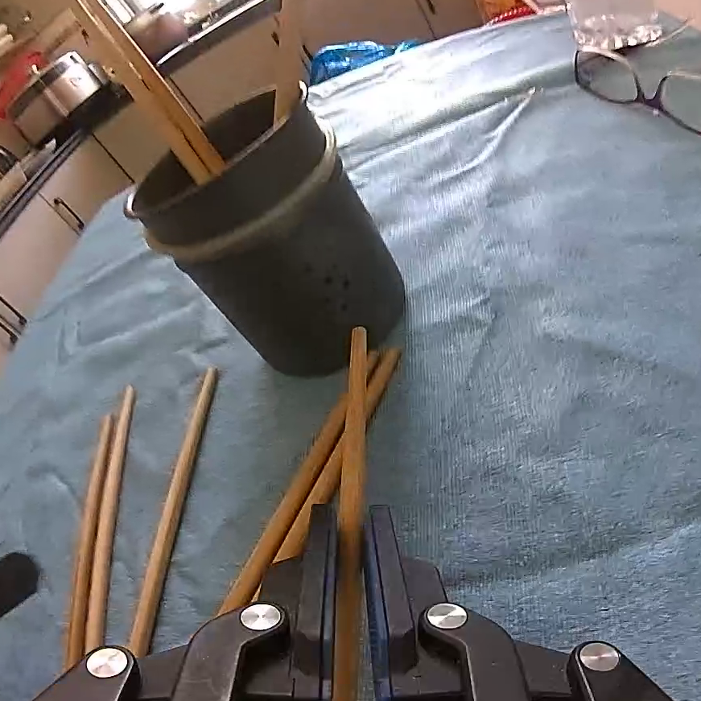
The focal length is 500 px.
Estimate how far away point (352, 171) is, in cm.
30.4
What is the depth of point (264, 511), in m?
0.184
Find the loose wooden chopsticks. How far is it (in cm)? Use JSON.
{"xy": [173, 502], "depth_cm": 20.3}
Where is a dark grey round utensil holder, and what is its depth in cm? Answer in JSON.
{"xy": [286, 269], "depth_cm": 16.7}
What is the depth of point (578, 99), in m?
0.249
